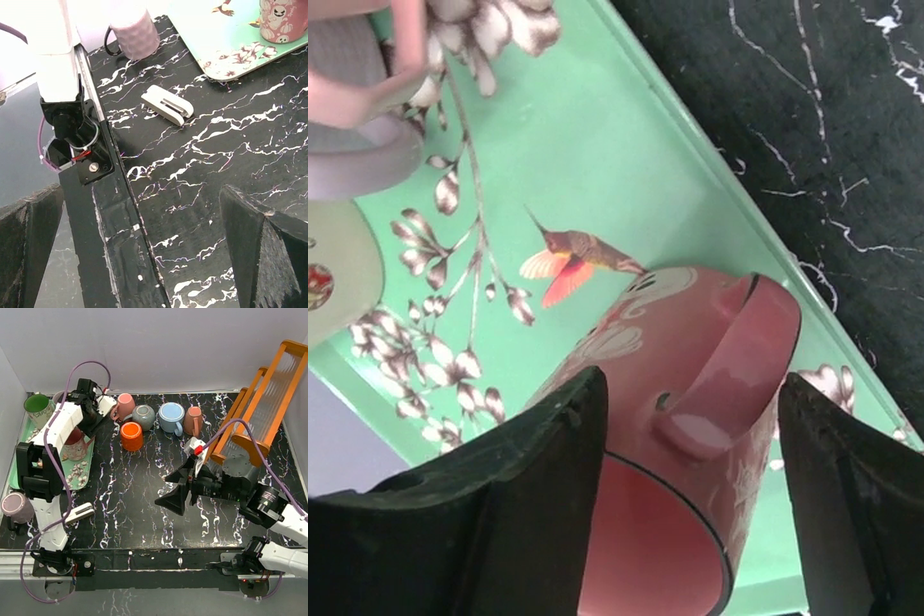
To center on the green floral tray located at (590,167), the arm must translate left.
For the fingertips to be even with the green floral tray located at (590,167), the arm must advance 116 millimetres.
